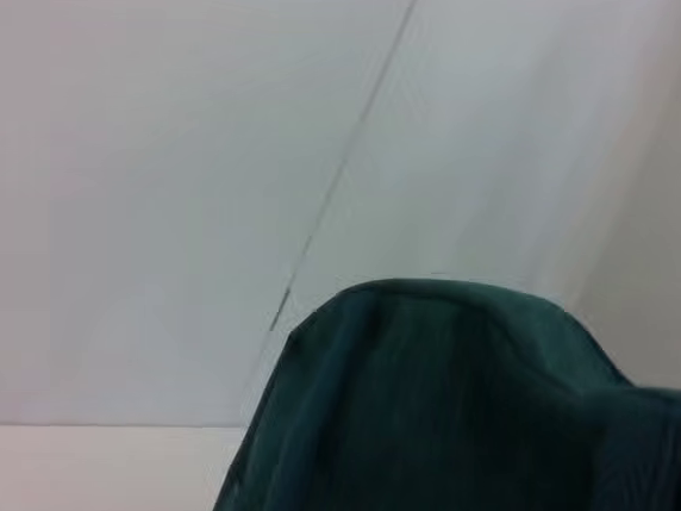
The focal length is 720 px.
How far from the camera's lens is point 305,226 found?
0.681m

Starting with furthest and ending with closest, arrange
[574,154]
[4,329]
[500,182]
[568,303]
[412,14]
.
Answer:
[568,303]
[574,154]
[500,182]
[412,14]
[4,329]

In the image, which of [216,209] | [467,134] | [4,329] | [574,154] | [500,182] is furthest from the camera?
[574,154]

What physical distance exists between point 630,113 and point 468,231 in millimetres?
637

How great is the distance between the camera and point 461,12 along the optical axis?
768 millimetres

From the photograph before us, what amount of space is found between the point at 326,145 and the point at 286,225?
82mm

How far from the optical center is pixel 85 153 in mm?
461

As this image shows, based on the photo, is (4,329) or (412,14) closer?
(4,329)

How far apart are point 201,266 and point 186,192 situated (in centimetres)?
7.0

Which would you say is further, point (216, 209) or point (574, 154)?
point (574, 154)

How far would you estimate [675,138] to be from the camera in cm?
169.9

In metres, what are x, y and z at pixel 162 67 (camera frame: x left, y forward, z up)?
(0.118, 0.485, 0.125)

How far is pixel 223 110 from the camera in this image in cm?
54.2

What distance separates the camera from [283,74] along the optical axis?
0.581 metres

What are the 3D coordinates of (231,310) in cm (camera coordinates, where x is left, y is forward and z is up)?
(9.6, 63.7, -4.8)

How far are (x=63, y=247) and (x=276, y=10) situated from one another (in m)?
0.234

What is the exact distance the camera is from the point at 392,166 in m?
0.768

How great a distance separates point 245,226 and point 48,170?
0.195 metres

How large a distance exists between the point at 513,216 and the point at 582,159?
26.6cm

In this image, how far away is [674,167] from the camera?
1.690 meters

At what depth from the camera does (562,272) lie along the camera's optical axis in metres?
1.462

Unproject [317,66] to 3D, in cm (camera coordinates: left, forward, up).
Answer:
(1.9, 61.2, 15.9)

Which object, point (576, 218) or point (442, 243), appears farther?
point (576, 218)
